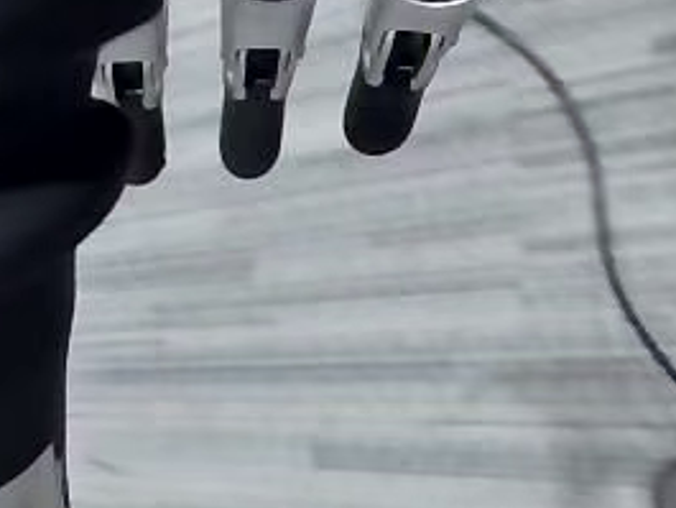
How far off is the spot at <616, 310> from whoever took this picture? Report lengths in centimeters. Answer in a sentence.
In this image, the depth of the spot at <616, 310> is roughly 62.5 centimeters.
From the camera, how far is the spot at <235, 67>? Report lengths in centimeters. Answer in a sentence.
The spot at <235, 67> sits 17.1 centimeters from the camera.
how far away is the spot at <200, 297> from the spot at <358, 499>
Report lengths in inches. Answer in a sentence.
The distance separating the spot at <358, 499> and the spot at <200, 297> is roughly 9.2 inches.
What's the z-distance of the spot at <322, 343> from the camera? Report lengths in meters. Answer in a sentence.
The range from the camera to the spot at <322, 343> is 0.676 meters.
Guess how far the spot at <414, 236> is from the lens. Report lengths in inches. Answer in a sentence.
The spot at <414, 236> has a depth from the camera of 26.7 inches.
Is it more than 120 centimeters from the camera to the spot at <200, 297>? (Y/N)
N
